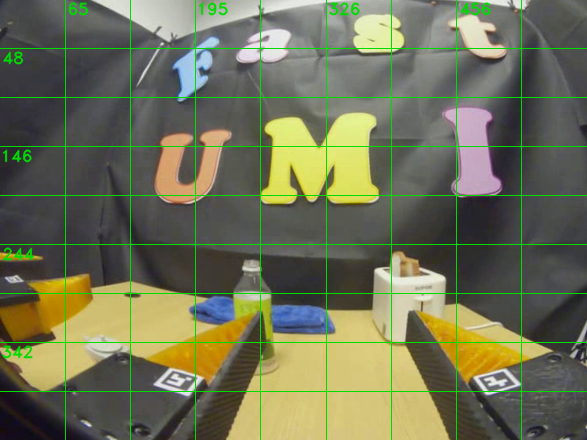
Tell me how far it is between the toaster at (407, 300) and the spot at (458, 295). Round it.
31cm
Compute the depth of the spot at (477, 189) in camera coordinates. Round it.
64cm
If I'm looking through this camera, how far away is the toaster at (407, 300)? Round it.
49cm
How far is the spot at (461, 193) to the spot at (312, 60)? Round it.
79cm
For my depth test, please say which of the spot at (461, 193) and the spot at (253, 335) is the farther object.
the spot at (461, 193)
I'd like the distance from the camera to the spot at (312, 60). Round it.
90cm
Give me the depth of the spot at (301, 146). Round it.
85cm
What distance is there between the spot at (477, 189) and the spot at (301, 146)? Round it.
56cm
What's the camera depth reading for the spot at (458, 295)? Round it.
67cm
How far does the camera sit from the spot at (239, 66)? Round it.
100cm
